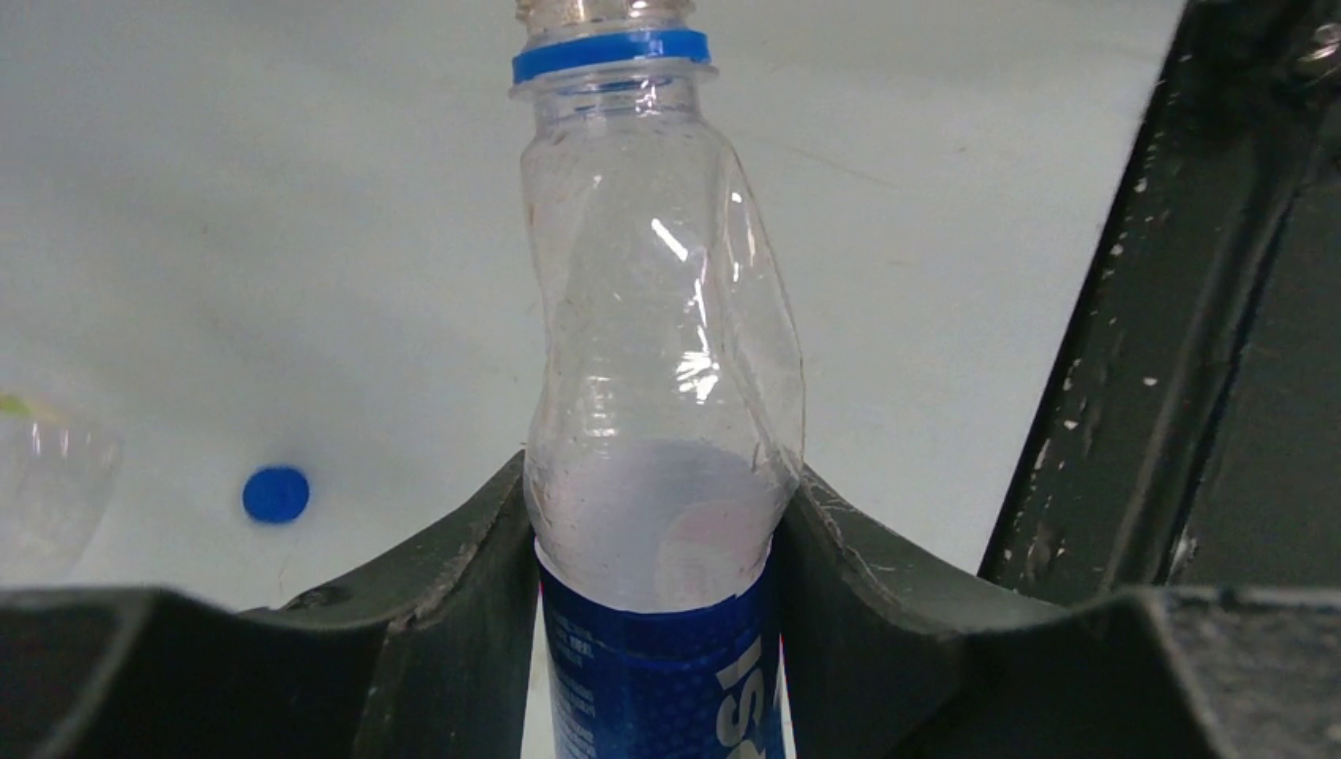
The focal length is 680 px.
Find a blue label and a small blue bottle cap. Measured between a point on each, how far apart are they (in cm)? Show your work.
Blue label: pixel (663, 679), depth ≈ 10.2 cm
Small blue bottle cap: pixel (277, 490), depth ≈ 34.8 cm
Difference in the image plane ≈ 20.4 cm
Depth difference = 34.8 - 10.2 = 24.6 cm
Distance = √(difference in the image plane² + depth difference²) = √(20.4² + 24.6²) = 32.0 cm
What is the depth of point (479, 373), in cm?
34.9
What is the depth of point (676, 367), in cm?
9.7
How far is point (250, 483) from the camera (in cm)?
34.7
